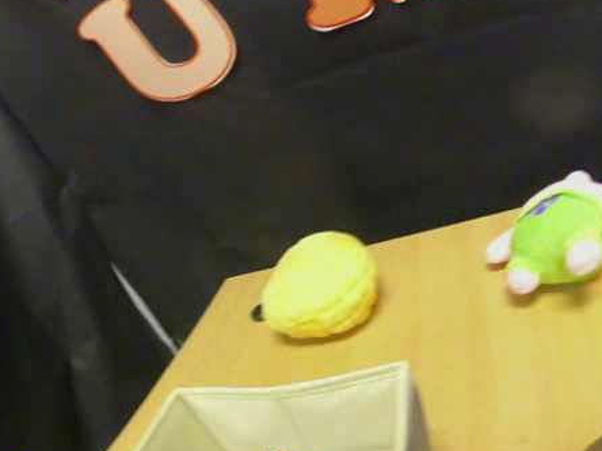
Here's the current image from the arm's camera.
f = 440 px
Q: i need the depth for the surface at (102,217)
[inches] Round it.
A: about 37 inches
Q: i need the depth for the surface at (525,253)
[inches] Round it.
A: about 18 inches
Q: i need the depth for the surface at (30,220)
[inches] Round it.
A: about 31 inches
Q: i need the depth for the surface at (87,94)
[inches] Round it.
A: about 32 inches
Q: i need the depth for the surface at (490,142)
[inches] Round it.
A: about 27 inches
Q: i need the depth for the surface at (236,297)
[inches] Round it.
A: about 31 inches
